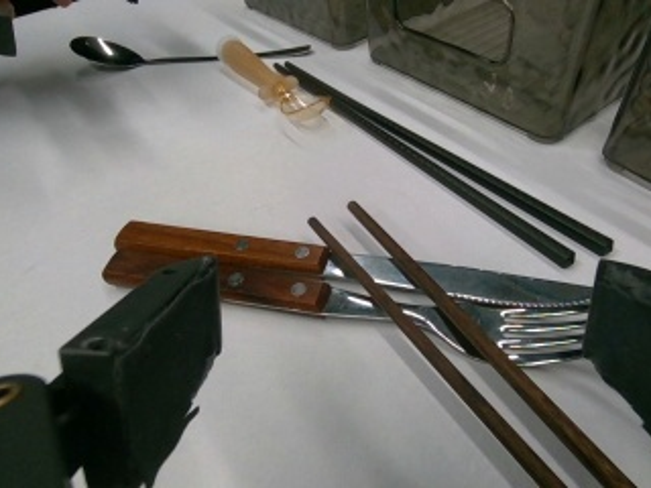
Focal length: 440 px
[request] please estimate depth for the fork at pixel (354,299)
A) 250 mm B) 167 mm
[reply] B)
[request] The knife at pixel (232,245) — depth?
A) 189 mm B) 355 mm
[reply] A)
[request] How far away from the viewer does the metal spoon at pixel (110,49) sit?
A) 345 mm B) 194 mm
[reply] A)
